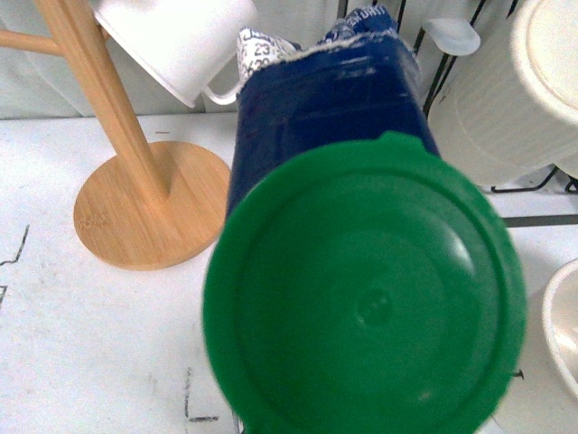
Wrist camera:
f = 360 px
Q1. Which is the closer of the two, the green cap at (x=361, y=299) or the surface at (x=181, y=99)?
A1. The green cap at (x=361, y=299) is closest.

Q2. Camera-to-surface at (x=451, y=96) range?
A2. Somewhere near 207 mm.

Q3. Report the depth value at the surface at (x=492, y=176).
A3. The camera is 219 mm from the surface at (x=492, y=176).

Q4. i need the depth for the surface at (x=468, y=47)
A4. Approximately 150 mm.

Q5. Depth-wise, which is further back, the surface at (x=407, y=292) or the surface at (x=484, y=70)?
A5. The surface at (x=484, y=70), it's more distant.

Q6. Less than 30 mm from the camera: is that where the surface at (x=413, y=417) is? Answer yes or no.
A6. no

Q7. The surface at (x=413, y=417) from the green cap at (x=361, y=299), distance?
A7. Best guess: 22 mm.

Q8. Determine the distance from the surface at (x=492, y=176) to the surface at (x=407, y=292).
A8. Close to 194 mm.

